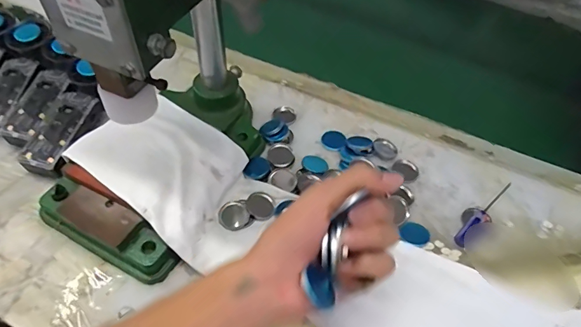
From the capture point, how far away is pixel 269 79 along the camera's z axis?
1.885ft

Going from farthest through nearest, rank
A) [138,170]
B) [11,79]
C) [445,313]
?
[11,79] > [138,170] > [445,313]

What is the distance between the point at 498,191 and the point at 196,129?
0.348m

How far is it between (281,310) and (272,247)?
4.1cm

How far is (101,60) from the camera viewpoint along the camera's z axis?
0.299 metres

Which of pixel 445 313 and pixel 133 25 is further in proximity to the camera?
pixel 445 313

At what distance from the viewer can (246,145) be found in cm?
47.1

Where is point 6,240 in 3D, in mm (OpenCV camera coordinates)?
(-288, 78, 407)

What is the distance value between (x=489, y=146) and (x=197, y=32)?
1.273ft

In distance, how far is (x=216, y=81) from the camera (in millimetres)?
467

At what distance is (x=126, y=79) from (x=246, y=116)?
0.701 feet

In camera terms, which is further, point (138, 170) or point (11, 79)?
point (11, 79)

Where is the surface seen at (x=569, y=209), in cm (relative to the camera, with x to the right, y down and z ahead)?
(31.2, 5.2, 45.0)

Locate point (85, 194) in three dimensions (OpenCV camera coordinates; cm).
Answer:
(-20.7, 3.1, 40.7)

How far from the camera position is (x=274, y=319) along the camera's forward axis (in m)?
0.257

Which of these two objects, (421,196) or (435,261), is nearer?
(435,261)

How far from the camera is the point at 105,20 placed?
259mm

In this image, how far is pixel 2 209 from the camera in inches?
16.70

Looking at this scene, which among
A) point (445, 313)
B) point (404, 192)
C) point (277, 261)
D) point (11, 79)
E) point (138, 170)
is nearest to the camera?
point (277, 261)

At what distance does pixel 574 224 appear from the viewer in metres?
0.434

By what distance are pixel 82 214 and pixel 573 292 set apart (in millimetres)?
468

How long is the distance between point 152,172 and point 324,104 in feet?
0.811

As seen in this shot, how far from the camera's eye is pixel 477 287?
37.0 cm
